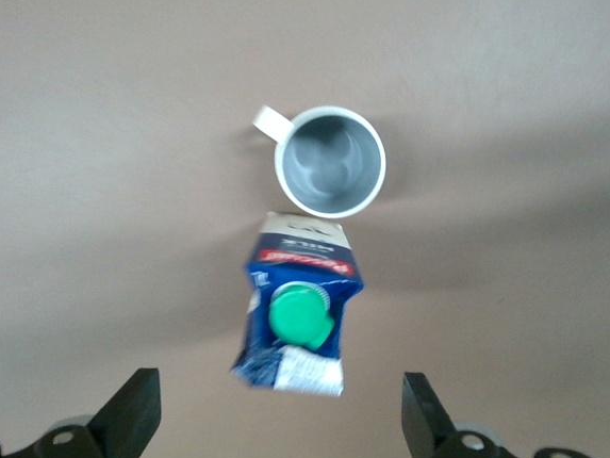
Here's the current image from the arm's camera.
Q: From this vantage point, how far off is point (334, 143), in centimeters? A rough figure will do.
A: 40 centimeters.
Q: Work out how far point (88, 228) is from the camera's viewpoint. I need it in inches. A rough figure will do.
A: 17 inches.
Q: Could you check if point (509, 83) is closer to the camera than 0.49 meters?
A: Yes.
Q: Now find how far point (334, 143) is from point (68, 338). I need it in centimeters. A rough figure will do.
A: 35 centimeters.
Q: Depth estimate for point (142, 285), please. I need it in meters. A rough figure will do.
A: 0.43 meters.
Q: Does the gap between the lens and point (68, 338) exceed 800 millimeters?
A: No.
